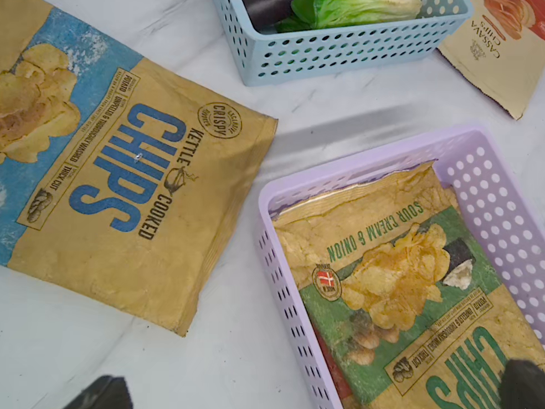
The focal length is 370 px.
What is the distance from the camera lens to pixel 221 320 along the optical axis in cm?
32.3

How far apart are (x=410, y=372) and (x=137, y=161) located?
0.906 ft

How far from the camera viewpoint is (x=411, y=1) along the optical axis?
1.318 feet

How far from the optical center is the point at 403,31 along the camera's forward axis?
40.0cm

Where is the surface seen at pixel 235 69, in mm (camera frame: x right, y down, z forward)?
(-39, -140, 404)

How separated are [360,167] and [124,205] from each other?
0.650ft

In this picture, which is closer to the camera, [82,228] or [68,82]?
[82,228]

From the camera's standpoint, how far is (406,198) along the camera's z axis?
0.376m

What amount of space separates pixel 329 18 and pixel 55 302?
13.37 inches

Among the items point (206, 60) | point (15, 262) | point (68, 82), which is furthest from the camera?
point (206, 60)

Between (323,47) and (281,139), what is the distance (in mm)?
100

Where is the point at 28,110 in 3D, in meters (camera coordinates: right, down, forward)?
(-0.204, -0.076, 0.320)

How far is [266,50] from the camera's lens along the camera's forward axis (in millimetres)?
348

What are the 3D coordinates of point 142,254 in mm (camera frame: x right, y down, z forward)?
(-101, 36, 303)

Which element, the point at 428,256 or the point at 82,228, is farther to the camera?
the point at 428,256

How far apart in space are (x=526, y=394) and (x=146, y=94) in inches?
13.54

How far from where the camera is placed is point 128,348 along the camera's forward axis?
30.0 cm

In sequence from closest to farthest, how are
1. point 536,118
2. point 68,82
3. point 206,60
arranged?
1. point 68,82
2. point 206,60
3. point 536,118

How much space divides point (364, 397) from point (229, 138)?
23.2 centimetres

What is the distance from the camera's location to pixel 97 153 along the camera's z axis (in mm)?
319

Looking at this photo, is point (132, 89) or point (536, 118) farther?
point (536, 118)

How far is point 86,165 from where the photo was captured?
313 millimetres

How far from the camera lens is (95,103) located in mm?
338
